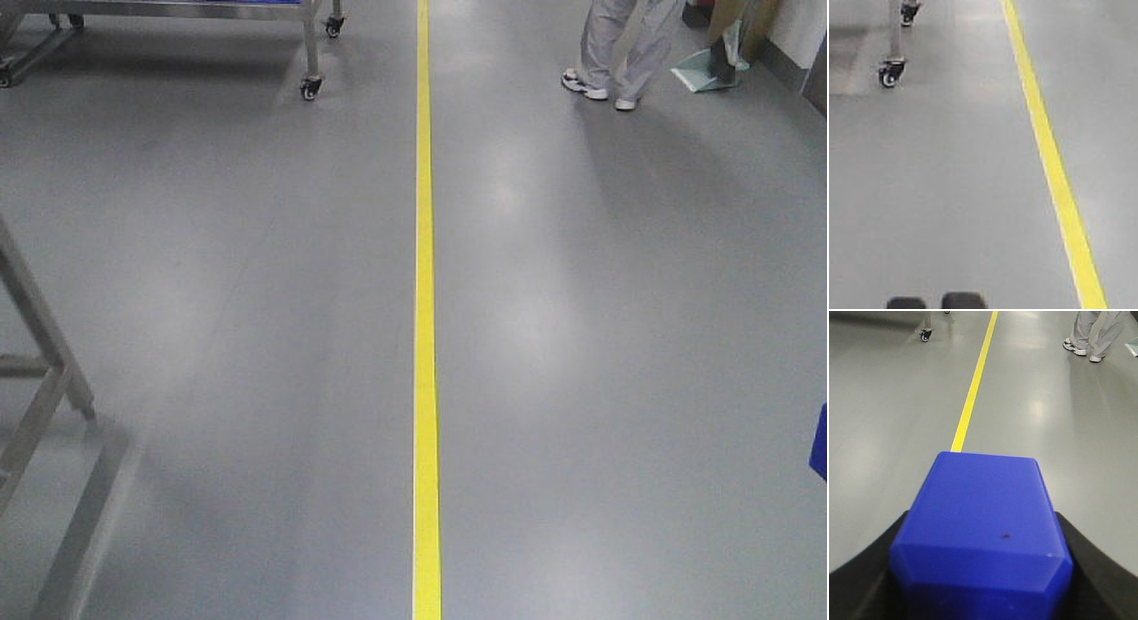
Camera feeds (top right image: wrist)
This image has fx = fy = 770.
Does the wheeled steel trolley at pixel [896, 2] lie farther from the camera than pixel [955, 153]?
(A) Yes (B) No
(A) Yes
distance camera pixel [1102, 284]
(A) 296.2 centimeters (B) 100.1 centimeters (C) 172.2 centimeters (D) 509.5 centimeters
(C) 172.2 centimeters
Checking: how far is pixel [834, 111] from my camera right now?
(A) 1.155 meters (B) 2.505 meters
(B) 2.505 meters
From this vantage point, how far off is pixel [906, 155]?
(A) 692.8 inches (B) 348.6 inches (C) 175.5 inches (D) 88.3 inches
(D) 88.3 inches
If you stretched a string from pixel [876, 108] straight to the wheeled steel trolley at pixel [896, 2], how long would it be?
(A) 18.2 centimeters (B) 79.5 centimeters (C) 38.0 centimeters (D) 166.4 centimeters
(C) 38.0 centimeters
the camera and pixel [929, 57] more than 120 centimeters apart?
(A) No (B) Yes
(B) Yes
